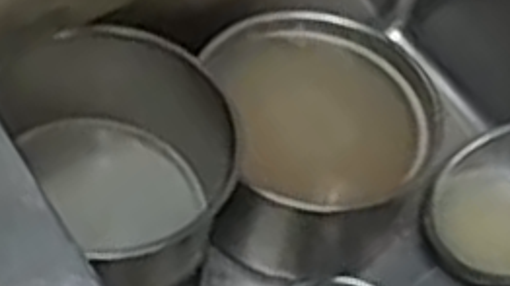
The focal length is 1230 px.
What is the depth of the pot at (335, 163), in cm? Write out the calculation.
Opposite edges: (316, 11), (316, 278)
True size ≈ 22.3 cm
Apparent size = 278 - 11 = 267 px
Distance from the camera = focal length * true size / apparent size = 1230 * 22.3 / 267 = 102.7 cm
